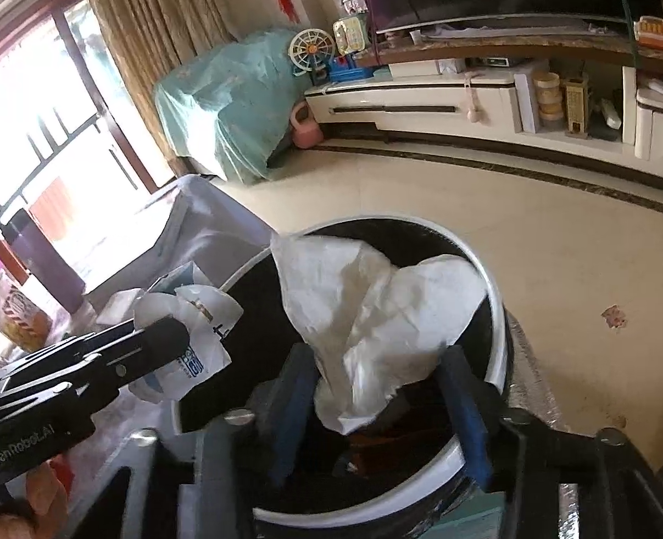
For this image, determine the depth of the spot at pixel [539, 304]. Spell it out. sixty-one centimetres
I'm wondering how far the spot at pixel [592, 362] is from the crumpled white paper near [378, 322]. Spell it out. fifty-nine centimetres
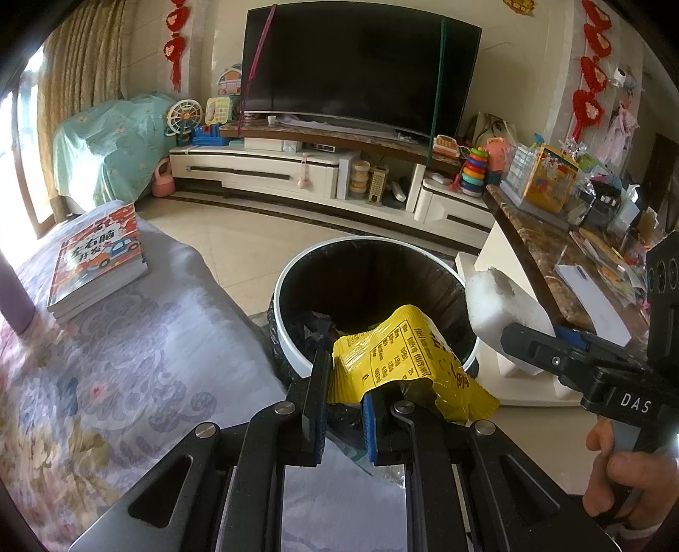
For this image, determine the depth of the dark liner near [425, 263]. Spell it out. twenty-nine centimetres
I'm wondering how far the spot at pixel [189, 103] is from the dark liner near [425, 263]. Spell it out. one hundred sixty-eight centimetres
